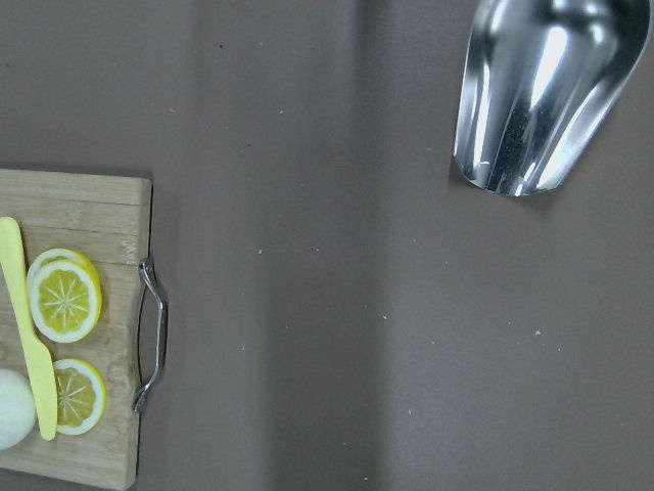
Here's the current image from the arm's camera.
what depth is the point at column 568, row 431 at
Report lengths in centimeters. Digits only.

32.4

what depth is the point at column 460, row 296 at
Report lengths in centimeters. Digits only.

33.2

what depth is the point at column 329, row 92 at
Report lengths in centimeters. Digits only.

34.0

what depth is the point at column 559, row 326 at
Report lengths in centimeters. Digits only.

32.2

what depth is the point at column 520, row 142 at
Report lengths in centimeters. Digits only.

30.2

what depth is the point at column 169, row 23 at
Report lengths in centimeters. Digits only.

35.8

